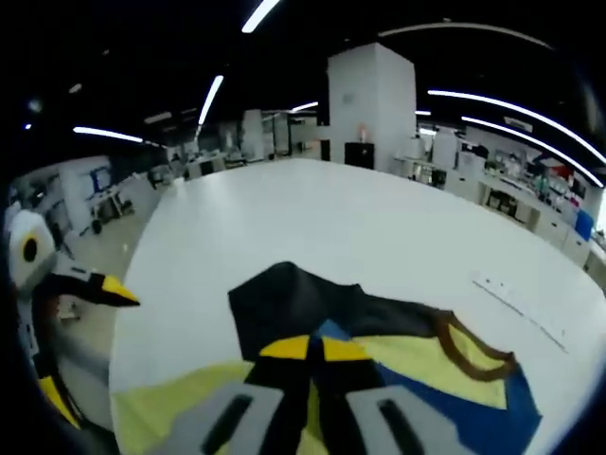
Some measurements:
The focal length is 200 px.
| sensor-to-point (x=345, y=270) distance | 31cm |
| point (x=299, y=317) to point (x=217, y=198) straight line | 67cm |
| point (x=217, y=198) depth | 72cm |
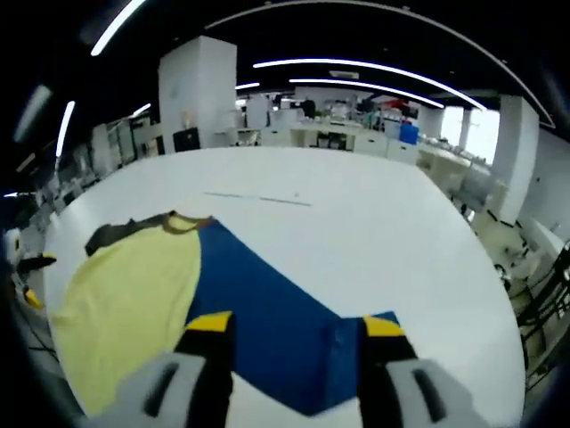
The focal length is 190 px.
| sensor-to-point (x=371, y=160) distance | 74cm |
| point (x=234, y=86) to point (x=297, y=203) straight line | 352cm |
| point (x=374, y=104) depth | 417cm |
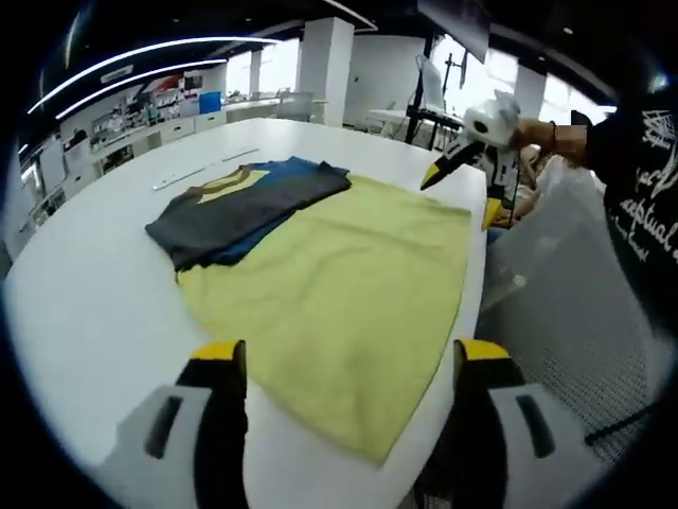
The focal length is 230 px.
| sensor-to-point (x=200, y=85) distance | 292cm |
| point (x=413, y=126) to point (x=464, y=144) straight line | 70cm |
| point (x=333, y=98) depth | 353cm |
